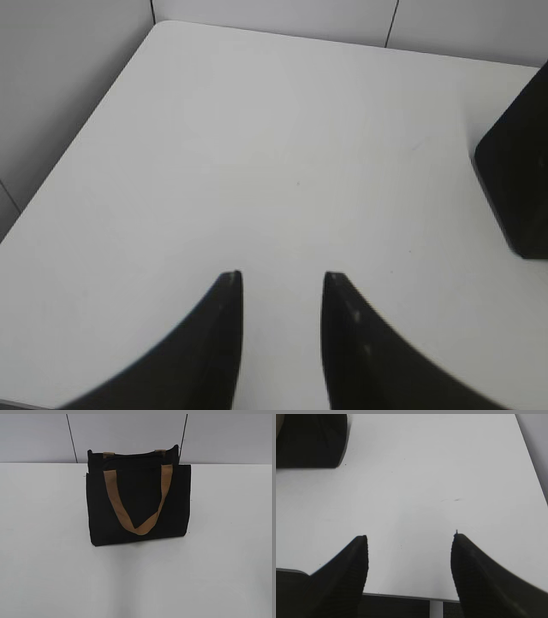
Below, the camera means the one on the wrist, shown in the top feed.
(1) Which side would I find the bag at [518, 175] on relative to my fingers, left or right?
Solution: right
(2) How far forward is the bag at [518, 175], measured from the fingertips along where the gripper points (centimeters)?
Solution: 28.7
